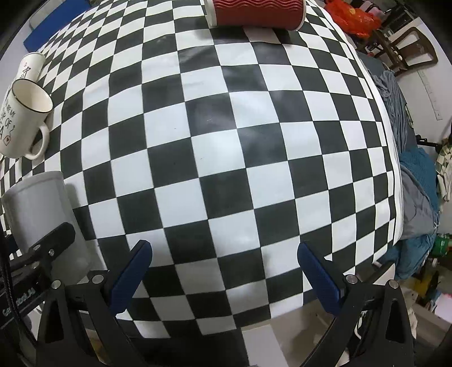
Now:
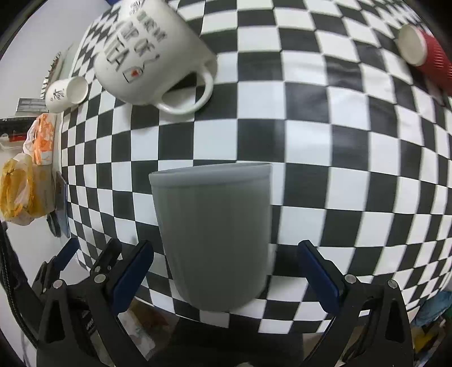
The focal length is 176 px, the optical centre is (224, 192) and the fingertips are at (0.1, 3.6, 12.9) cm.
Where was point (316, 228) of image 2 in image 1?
[117, 217]
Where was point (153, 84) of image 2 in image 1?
[18, 143]
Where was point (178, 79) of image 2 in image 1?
[34, 135]
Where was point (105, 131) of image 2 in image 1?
[12, 181]
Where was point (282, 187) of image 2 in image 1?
[85, 190]
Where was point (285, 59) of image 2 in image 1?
[87, 93]
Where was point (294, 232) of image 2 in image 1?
[102, 225]
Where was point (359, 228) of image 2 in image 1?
[158, 206]
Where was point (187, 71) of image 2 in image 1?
[36, 128]
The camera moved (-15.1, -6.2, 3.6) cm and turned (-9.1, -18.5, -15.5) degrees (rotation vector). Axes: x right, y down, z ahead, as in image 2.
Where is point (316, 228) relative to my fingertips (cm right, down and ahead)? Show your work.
In image 1: (117, 217)
Lens distortion: too large to triangulate
Depth by eye ≈ 15.7 cm
Right of the camera ≈ 9.4 cm
Down from the camera ≈ 3.6 cm
From the fingertips = (right, down, depth) − fingertips = (9.4, 3.6, 15.7) − (0.1, 3.6, 12.9) = (9.3, 0.0, 2.8) cm
Would closing now pinch that exact spot? no
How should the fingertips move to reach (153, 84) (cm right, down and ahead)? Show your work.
In image 1: (18, 143)
Lens distortion: too large to triangulate
Depth by eye ≈ 13.0 cm
Right of the camera ≈ -6.6 cm
Down from the camera ≈ -10.0 cm
From the fingertips = (right, down, depth) − fingertips = (-6.6, -10.0, 13.0) − (0.1, 3.6, 12.9) = (-6.7, -13.6, 0.1) cm
Would closing now pinch that exact spot? no
